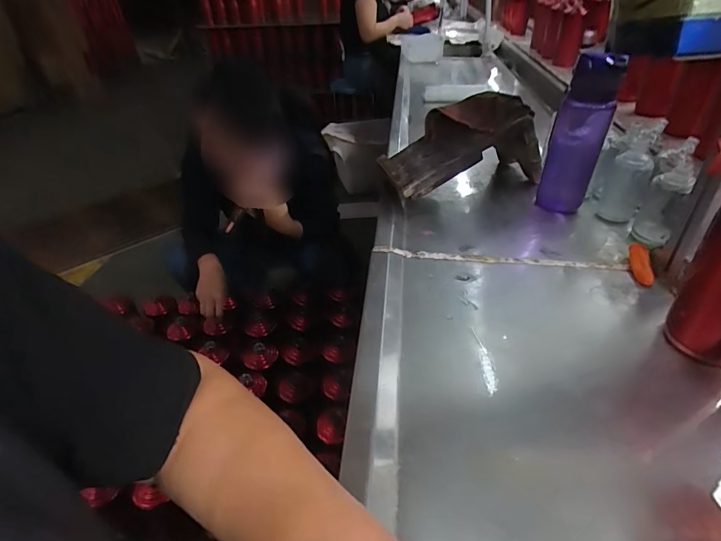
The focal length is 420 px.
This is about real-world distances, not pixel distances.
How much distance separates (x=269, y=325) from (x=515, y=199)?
2.204 ft

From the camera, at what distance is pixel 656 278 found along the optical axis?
21.37 inches

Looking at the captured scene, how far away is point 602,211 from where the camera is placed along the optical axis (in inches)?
26.43

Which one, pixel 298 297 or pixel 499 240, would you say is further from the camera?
pixel 298 297

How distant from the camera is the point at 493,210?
2.480 feet

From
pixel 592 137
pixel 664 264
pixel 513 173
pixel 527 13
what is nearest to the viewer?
pixel 664 264

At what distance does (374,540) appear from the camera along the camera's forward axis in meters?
0.216

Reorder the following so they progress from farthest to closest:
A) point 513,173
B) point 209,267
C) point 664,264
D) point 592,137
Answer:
1. point 209,267
2. point 513,173
3. point 592,137
4. point 664,264

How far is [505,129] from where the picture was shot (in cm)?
69.4

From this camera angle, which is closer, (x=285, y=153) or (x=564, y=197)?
(x=564, y=197)

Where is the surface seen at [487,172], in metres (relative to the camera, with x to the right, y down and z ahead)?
(0.251, -0.195, 0.835)

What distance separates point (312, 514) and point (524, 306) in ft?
1.864

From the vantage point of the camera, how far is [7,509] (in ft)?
0.511

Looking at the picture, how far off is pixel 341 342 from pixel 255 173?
0.560 metres

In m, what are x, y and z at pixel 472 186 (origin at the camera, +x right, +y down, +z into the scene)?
(0.208, -0.157, 0.785)

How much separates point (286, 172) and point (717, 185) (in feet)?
3.016

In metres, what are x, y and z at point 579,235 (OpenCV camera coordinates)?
(0.350, -0.056, 0.676)

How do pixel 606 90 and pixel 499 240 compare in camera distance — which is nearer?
pixel 606 90

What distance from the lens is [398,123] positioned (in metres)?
1.051

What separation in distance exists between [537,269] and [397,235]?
0.227 metres

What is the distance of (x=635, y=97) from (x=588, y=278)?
71.8cm

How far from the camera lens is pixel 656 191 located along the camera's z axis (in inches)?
24.14

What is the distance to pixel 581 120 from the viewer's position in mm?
629
